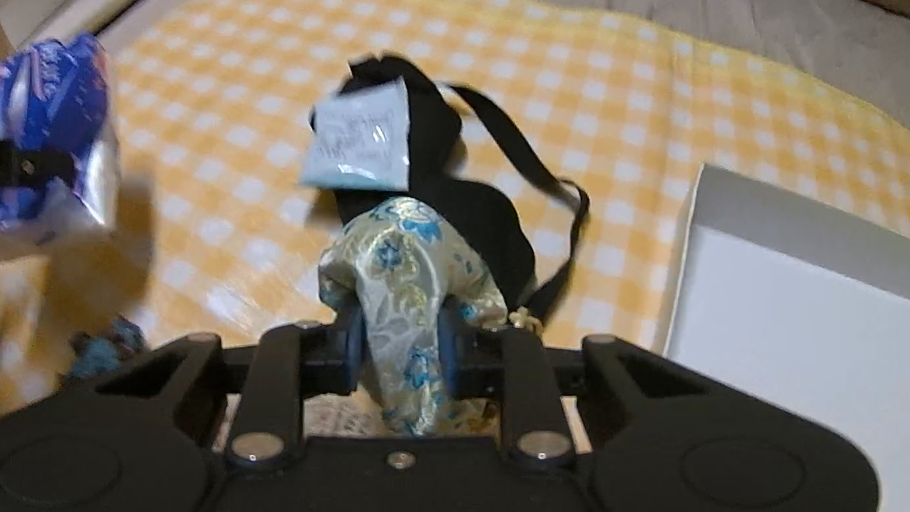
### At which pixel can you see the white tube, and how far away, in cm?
I can't find the white tube in this picture.

### Estimate the camera's range to the black strapped pouch. In cm, please. Reply in plain English.
The estimated depth of the black strapped pouch from the camera is 29.9 cm.

### Where in the image can you see a white flat box?
[789, 321]

### How wide does the hand have to open to take the light blue sachet, in cm? Reply in plain English.
The estimated width of the light blue sachet is 6.5 cm.

